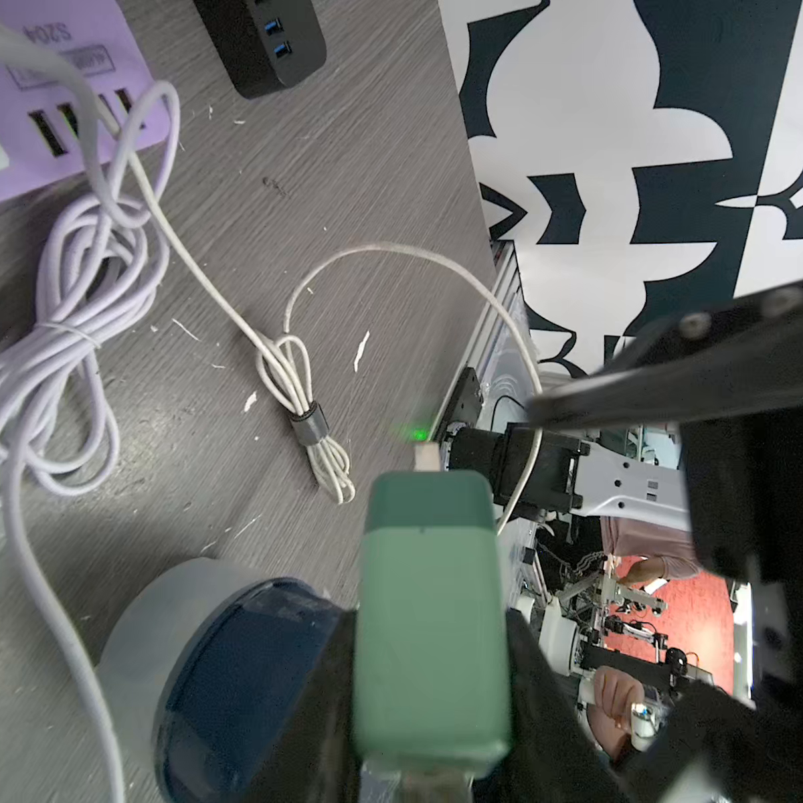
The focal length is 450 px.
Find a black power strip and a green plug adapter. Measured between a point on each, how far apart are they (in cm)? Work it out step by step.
Black power strip: pixel (266, 35), depth ≈ 21.7 cm
Green plug adapter: pixel (431, 659), depth ≈ 6.7 cm
Difference in the image plane ≈ 21.2 cm
Depth difference = 21.7 − 6.7 = 15.0 cm
Total distance = √(difference in the image plane² + depth difference²) = √(21.2² + 15.0²) = 26.0 cm
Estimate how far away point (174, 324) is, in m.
0.221
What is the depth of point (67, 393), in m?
0.184
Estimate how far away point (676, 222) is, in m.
0.542
